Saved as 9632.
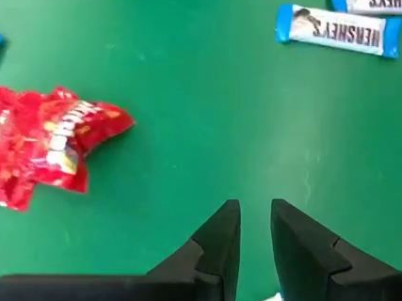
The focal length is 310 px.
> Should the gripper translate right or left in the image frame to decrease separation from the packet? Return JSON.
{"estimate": "right"}
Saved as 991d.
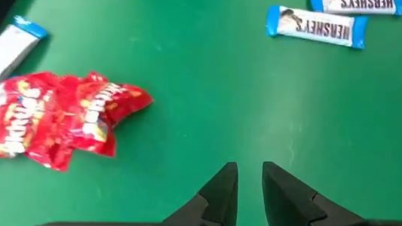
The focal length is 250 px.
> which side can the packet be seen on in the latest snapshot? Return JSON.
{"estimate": "right"}
